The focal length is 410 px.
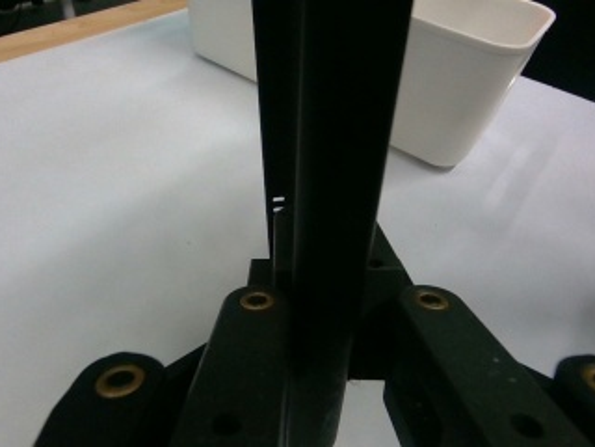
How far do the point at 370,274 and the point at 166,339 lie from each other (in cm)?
13.1

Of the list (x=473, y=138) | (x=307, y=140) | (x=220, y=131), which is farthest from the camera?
(x=220, y=131)

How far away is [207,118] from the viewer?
0.310 metres

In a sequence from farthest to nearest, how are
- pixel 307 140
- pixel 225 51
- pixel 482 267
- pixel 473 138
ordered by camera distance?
1. pixel 225 51
2. pixel 473 138
3. pixel 482 267
4. pixel 307 140

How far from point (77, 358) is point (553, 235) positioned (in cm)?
28.4

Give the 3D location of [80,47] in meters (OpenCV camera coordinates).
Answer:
(-0.203, -0.165, 0.369)

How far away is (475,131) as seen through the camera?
10.71 inches

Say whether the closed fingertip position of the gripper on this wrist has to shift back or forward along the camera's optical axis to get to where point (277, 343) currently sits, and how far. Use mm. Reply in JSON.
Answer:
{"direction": "back", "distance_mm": 48}

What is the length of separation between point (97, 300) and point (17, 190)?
0.101 m

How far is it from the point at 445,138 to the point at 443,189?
0.034 metres

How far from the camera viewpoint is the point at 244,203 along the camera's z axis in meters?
0.252

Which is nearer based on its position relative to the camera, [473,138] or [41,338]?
[41,338]

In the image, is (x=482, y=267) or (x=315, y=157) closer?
(x=315, y=157)

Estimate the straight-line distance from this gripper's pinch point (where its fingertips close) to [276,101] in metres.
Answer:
0.044

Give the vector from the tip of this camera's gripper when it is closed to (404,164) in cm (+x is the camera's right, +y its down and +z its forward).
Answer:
(7.2, -4.5, 18.7)

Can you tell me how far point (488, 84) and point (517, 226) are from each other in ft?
0.306

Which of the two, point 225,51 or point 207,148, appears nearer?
point 207,148

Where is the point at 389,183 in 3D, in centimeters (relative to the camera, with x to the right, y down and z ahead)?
(6.3, -2.8, 28.1)

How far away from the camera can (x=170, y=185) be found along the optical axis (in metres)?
0.255

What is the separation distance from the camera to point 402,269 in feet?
0.297

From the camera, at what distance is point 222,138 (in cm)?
29.5

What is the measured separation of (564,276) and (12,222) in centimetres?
32.1

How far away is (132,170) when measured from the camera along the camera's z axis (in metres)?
0.261

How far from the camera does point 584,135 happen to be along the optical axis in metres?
0.359

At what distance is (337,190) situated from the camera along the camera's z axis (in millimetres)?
61

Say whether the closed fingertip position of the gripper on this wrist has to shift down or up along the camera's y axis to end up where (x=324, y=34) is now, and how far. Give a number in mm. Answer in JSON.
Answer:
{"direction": "up", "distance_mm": 25}

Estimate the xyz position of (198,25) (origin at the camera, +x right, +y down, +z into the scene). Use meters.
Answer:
(-0.087, -0.172, 0.347)
